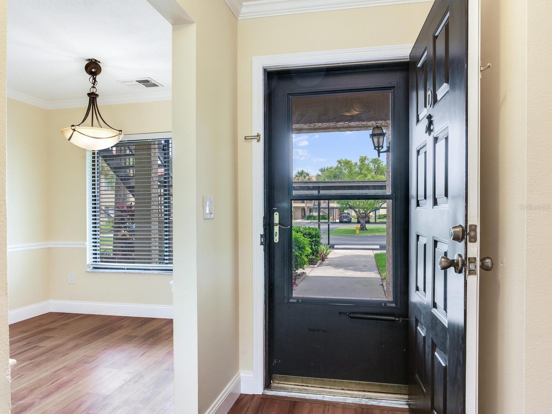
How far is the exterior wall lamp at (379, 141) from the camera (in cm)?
225.6
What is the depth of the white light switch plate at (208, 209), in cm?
179.4
